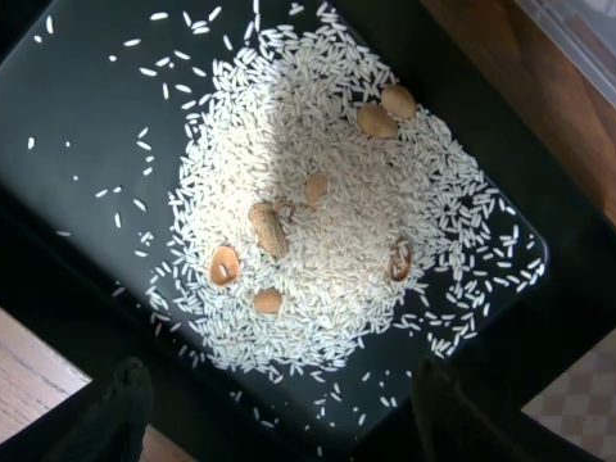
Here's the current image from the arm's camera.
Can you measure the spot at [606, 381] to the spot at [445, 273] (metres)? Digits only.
0.111

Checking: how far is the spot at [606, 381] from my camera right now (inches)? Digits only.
9.1

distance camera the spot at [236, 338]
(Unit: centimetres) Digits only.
20.4

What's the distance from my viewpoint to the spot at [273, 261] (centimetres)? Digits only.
19.6

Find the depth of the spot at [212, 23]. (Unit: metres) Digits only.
0.174

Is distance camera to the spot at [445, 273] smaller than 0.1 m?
No.

